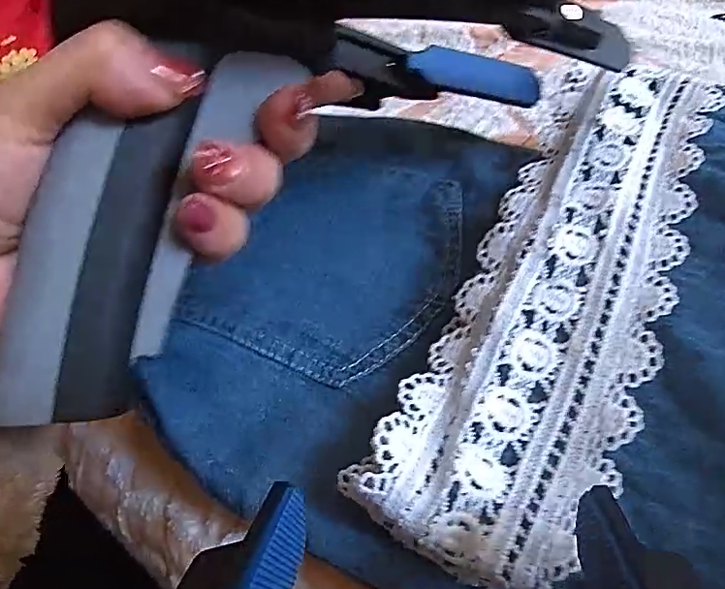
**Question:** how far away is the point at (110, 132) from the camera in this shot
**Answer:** About 13.6 cm.

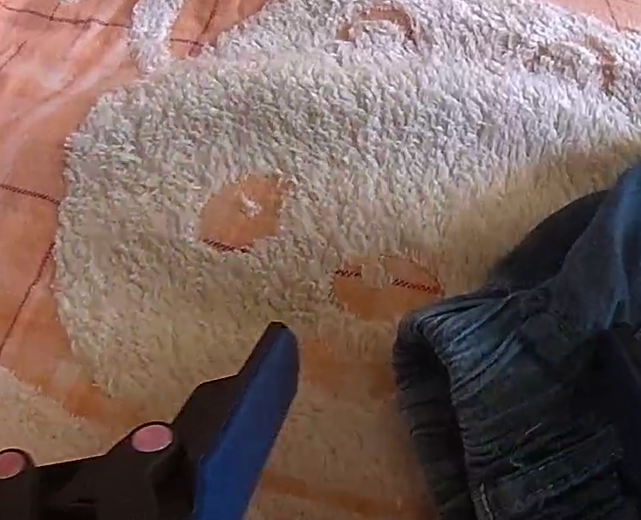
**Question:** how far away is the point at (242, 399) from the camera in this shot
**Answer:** About 9.2 cm.

